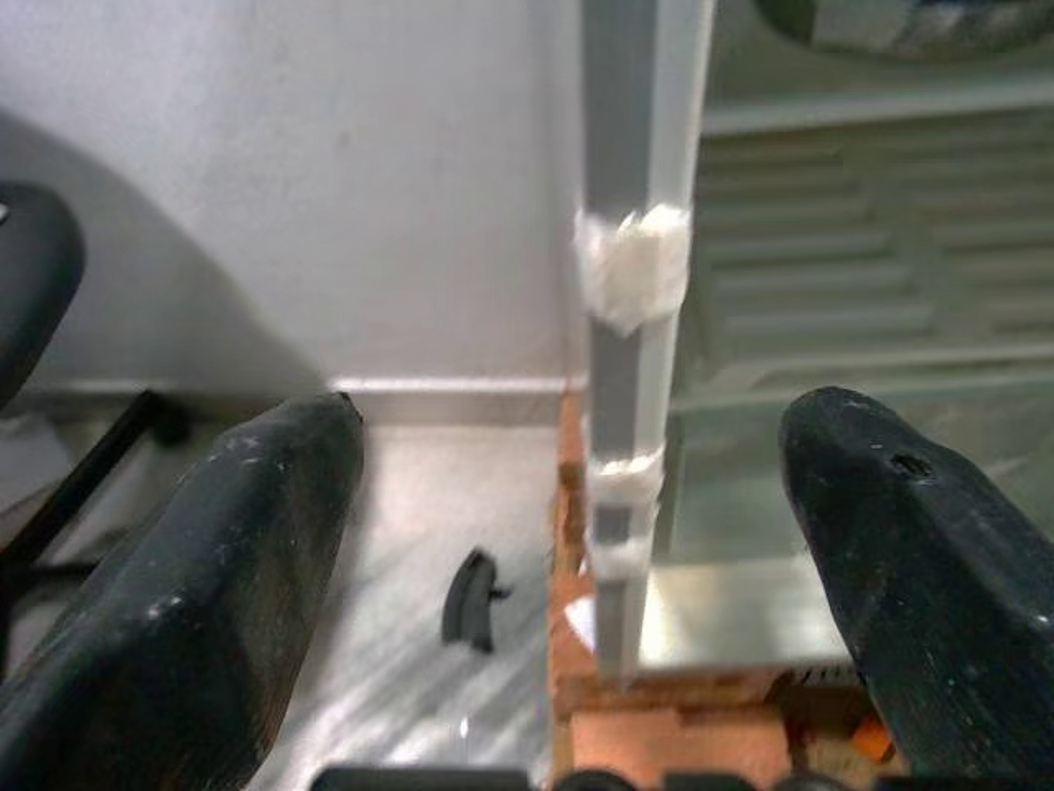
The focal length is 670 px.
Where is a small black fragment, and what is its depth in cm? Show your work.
Position in the image: (470, 597)
Edges: (464, 642), (490, 554)
Size in the image = sqrt((490 - 464)^2 + (642 - 554)^2) = 92 px
Physical size ≈ 11.2 cm
Depth = focal length * physical size / size in the image = 670 * 11.2 / 92 = 81.6 cm
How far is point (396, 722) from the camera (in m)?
0.75
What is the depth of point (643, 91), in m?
0.17
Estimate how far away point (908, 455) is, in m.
0.07
